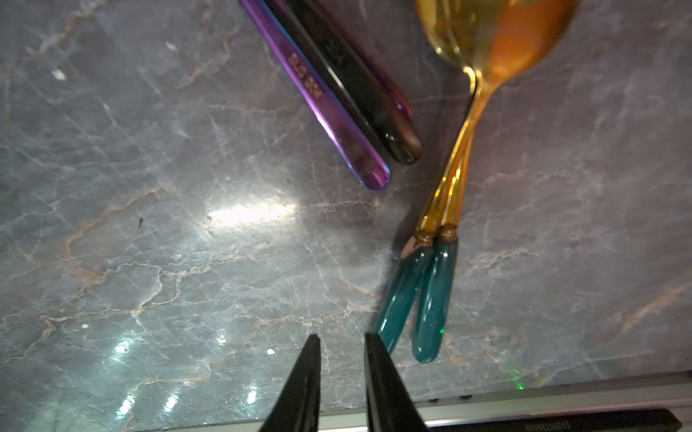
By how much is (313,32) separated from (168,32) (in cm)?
4.4

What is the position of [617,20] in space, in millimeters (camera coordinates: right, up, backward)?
(84, 54, -74)

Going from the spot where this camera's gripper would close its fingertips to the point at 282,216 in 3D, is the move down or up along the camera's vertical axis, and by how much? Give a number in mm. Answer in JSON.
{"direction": "up", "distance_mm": 49}

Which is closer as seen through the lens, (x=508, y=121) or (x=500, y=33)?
(x=500, y=33)

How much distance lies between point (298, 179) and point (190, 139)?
1.59 inches

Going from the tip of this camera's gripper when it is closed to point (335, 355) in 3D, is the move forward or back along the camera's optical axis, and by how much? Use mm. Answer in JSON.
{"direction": "forward", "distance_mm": 57}

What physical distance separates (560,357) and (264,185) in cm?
21.1

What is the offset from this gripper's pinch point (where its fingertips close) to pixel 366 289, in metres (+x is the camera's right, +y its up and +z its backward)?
(0.012, 0.013, -0.030)

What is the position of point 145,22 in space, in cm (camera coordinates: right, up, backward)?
(-5.8, 5.2, -7.1)

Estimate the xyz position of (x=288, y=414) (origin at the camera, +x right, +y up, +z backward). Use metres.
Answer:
(-0.013, -0.048, -0.061)

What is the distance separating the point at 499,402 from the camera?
20.1 centimetres

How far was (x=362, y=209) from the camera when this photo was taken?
103 millimetres

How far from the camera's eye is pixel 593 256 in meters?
0.119

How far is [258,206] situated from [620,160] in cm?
14.6

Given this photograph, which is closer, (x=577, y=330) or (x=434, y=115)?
(x=434, y=115)

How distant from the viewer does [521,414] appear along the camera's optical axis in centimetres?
19.7

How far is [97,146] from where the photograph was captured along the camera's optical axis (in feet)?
0.289

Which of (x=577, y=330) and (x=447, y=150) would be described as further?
(x=577, y=330)

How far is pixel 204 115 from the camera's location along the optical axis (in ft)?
0.275

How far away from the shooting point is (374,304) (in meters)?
0.131

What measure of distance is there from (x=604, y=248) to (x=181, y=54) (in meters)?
0.192

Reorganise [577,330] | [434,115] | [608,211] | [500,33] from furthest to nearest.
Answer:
[577,330]
[608,211]
[434,115]
[500,33]

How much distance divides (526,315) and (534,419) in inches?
4.91

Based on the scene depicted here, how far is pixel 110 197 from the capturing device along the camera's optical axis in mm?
98

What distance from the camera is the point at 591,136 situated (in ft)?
0.297

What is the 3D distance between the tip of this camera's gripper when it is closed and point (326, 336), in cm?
5.2

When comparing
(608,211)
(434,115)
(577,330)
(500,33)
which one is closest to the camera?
(500,33)
